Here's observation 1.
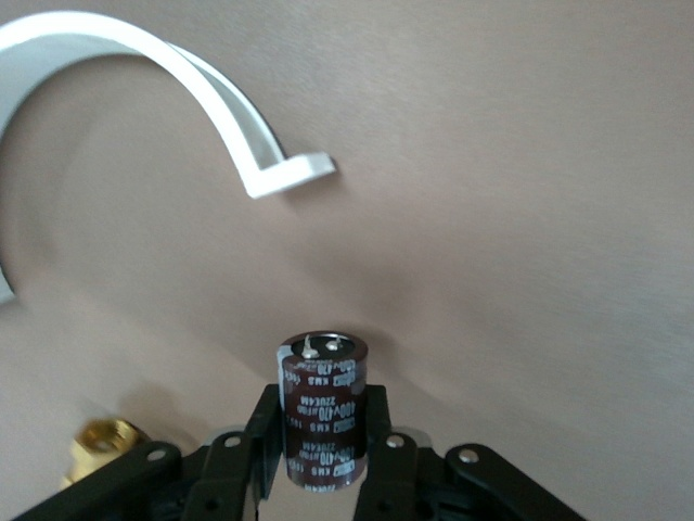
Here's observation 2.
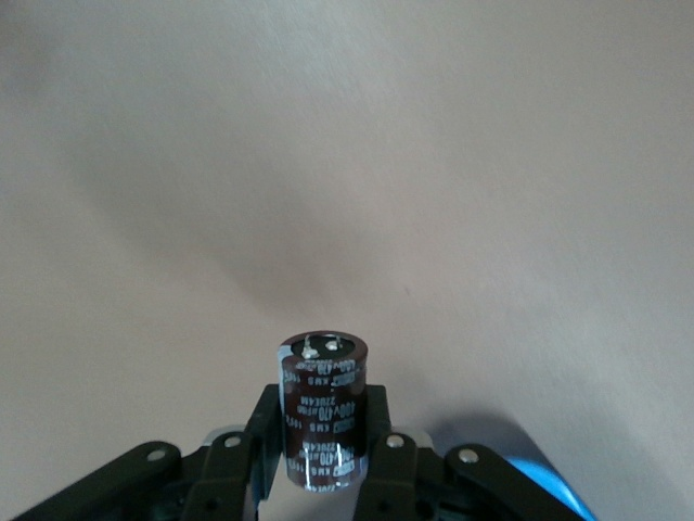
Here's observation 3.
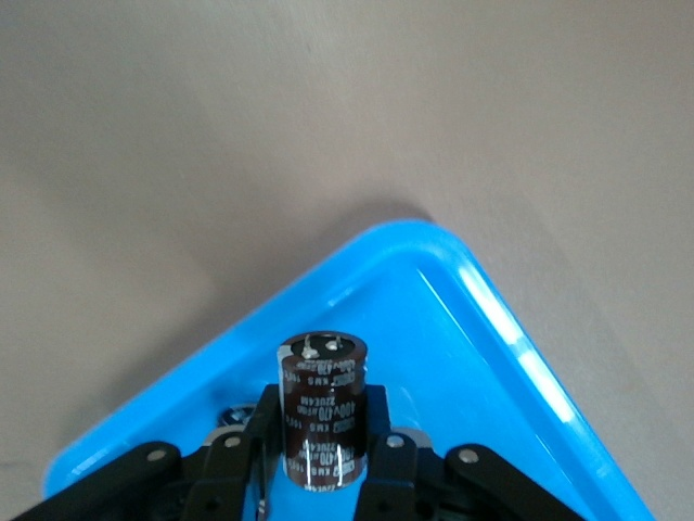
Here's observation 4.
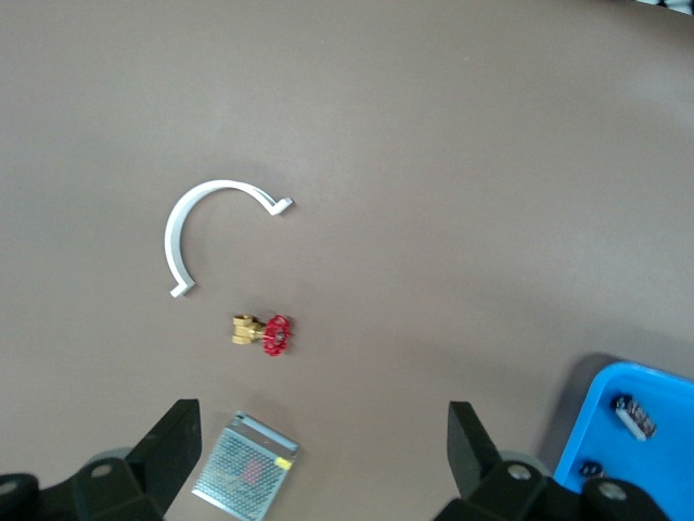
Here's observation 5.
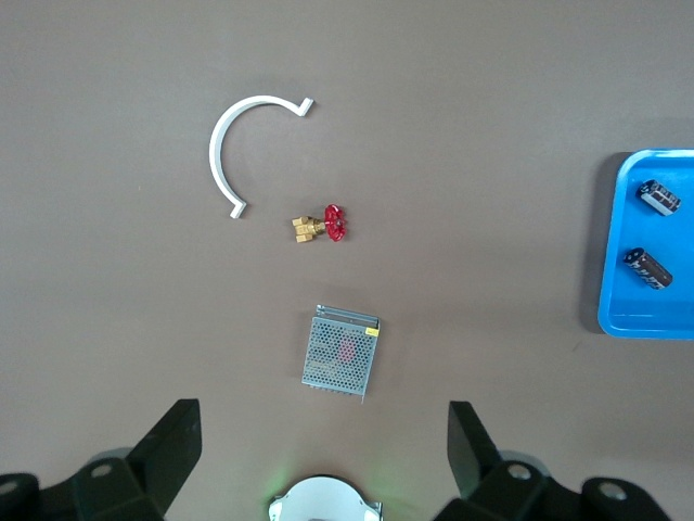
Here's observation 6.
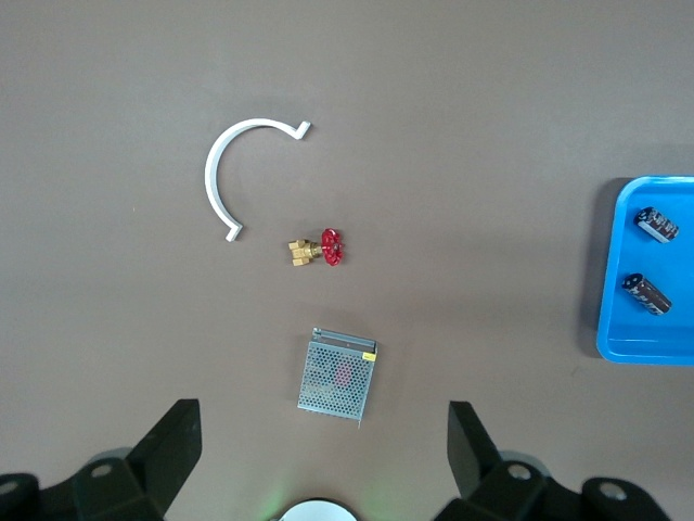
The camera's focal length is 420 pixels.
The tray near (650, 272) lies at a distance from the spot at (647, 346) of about 107 mm.
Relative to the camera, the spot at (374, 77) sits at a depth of 567 mm.
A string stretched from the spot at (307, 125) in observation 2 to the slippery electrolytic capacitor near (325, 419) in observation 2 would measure 157 mm.
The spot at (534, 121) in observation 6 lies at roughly 568 mm from the camera.
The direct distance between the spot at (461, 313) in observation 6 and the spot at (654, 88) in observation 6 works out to 394 mm.
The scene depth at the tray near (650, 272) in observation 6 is 596 mm.
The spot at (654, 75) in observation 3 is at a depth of 202 mm.
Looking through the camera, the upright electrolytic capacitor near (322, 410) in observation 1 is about 132 mm away.
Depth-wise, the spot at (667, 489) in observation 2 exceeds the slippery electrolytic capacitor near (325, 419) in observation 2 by 104 mm.
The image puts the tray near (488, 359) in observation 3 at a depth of 225 mm.
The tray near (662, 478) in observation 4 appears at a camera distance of 521 mm.
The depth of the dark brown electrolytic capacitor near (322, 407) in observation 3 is 131 mm.
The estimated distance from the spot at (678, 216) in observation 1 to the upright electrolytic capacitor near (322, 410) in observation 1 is 138 mm.
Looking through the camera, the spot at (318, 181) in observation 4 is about 536 mm away.
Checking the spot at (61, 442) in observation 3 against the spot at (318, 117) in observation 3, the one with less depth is the spot at (318, 117) in observation 3.
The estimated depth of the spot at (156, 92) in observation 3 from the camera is 210 mm.
